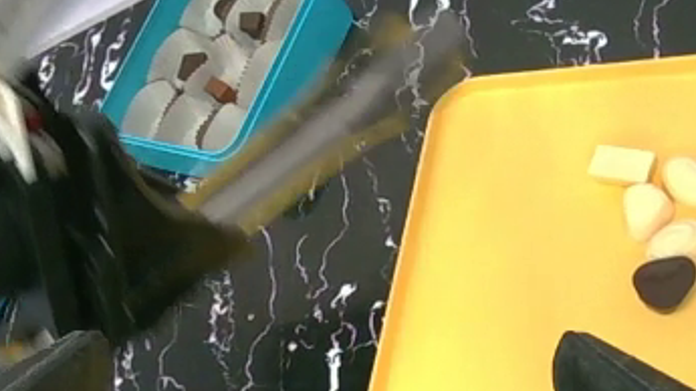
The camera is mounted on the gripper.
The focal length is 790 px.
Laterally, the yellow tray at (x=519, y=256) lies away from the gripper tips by 4.7 inches right.
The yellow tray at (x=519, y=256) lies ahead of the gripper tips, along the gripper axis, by 9.5 inches.
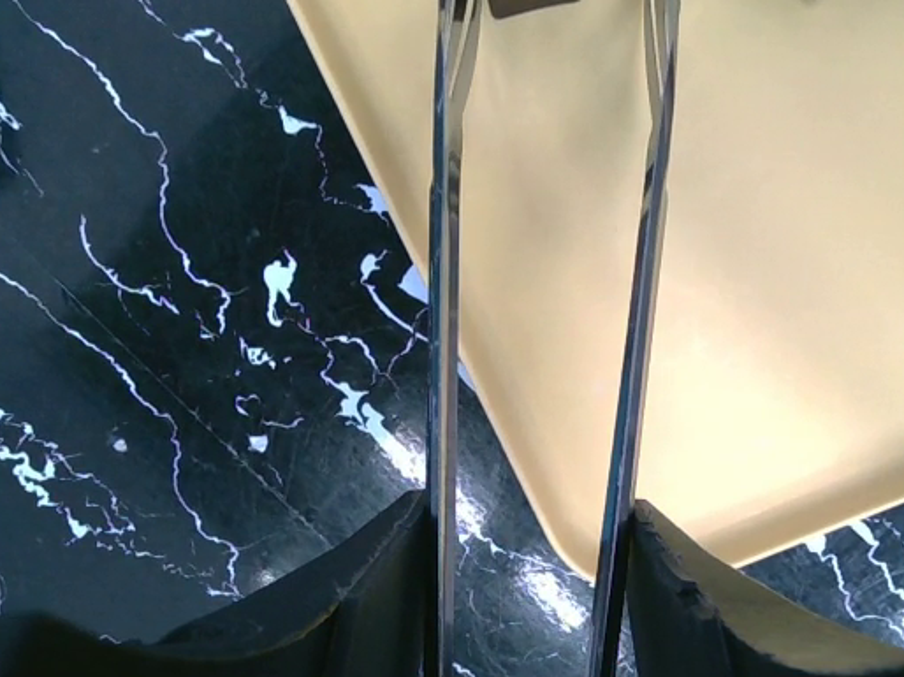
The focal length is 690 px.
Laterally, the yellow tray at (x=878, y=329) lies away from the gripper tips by 4.2 inches right.
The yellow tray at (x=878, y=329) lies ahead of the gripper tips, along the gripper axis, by 3.1 inches.
